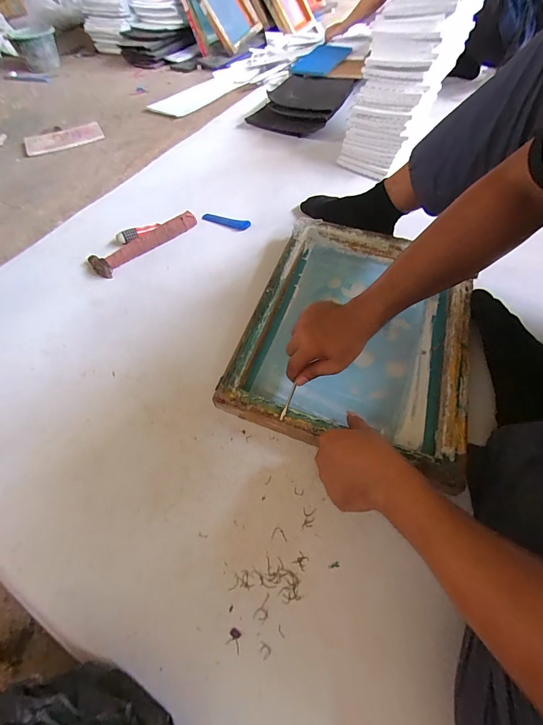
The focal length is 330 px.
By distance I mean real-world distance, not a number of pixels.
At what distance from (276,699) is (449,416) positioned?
0.373 m

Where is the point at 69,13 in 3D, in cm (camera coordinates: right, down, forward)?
(-100.4, -173.5, 144.9)

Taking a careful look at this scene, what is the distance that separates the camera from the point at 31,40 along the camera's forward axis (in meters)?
1.248

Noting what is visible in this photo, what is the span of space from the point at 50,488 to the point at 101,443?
80 mm

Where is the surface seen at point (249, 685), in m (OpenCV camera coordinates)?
(-0.024, 0.323, 0.361)

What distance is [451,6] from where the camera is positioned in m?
0.575

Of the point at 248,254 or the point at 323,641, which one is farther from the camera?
the point at 248,254

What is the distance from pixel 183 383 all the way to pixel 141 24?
1733mm

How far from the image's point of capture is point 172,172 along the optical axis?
91.3 centimetres

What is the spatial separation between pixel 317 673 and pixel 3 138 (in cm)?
162.3

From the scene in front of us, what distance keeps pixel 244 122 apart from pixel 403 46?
0.545 metres

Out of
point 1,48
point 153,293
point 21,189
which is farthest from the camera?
point 1,48

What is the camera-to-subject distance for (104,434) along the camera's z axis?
502 millimetres

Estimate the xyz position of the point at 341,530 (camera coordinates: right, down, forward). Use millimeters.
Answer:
(87, 209, 437)

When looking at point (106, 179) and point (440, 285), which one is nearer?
point (440, 285)

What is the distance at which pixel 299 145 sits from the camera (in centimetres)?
95.2

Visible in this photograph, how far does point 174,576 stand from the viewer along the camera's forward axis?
1.347ft

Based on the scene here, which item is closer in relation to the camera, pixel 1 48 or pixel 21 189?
pixel 21 189

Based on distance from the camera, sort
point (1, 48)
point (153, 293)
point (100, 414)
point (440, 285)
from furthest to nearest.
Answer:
1. point (1, 48)
2. point (153, 293)
3. point (100, 414)
4. point (440, 285)

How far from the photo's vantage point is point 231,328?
25.16 inches

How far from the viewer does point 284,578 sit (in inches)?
16.14

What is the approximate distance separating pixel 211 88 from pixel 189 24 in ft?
1.109

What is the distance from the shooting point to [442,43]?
2.011ft
